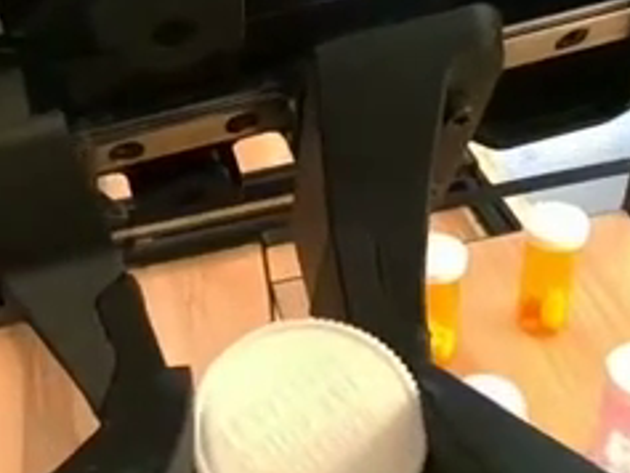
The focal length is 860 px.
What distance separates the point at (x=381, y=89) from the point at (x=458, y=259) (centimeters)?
24.4 centimeters
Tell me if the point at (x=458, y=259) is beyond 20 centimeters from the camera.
Yes
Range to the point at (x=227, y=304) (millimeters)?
661 millimeters
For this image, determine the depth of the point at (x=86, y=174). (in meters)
0.132 meters
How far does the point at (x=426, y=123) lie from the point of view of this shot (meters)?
0.140 meters
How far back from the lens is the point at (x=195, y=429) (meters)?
0.089 meters
